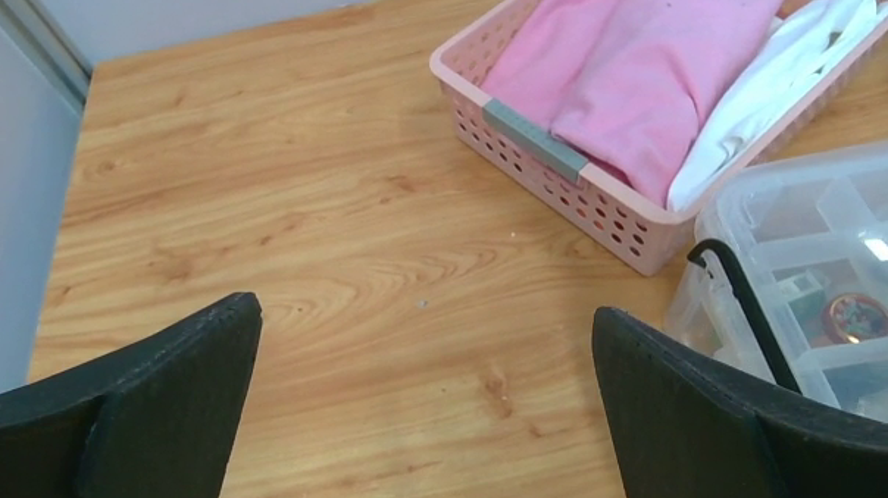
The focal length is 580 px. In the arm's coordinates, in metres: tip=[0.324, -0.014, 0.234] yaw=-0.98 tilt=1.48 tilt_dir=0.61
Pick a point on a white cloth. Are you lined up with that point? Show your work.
White cloth: pixel (824, 31)
Where the gripper would land if lowered straight down: (483, 491)
Gap right in the image ≈ 0.230 m
Gap up in the image ≈ 0.249 m
Image right, in the arm's axes = (cos(yaw), sin(yaw)) = (cos(-0.98), sin(-0.98)) = (0.557, -0.830)
Image up, in the arm's axes = (-sin(yaw), cos(yaw)) = (0.830, 0.557)
Move = gap right × image right + gap up × image up = 0.230 × (0.557, -0.830) + 0.249 × (0.830, 0.557) = (0.335, -0.052) m
New position = tip + move = (0.324, -0.014) + (0.335, -0.052) = (0.659, -0.066) m
Length of the move = √(0.335² + (-0.052)²) = 0.339 m
Lined up (within 0.02 m)? 0.339 ≥ 0.02, so no
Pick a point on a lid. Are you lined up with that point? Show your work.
Lid: pixel (804, 219)
Where the gripper would land if lowered straight down: (483, 491)
Gap right in the image ≈ 0.152 m
Gap up in the image ≈ 0.083 m
Image right, in the arm's axes = (cos(yaw), sin(yaw)) = (cos(-0.98), sin(-0.98)) = (0.557, -0.830)
Image up, in the arm's axes = (-sin(yaw), cos(yaw)) = (0.830, 0.557)
Move = gap right × image right + gap up × image up = 0.152 × (0.557, -0.830) + 0.083 × (0.830, 0.557) = (0.154, -0.080) m
New position = tip + move = (0.324, -0.014) + (0.154, -0.080) = (0.478, -0.094) m
Length of the move = √(0.154² + (-0.080)²) = 0.174 m
Lined up (within 0.02 m)? 0.174 ≥ 0.02, so no
